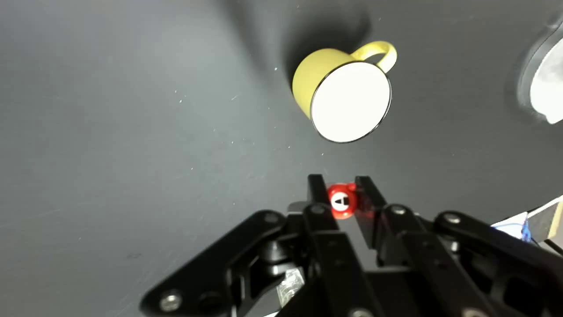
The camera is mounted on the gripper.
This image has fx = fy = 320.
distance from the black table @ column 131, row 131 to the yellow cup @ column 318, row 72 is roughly 23 cm
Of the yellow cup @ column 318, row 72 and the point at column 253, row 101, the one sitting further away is the point at column 253, row 101.
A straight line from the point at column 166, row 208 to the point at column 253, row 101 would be 20 cm long.
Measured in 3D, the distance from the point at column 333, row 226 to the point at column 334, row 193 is 4 cm.
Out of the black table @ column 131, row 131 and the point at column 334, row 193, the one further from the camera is the black table @ column 131, row 131.
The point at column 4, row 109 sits 33 cm from the camera.
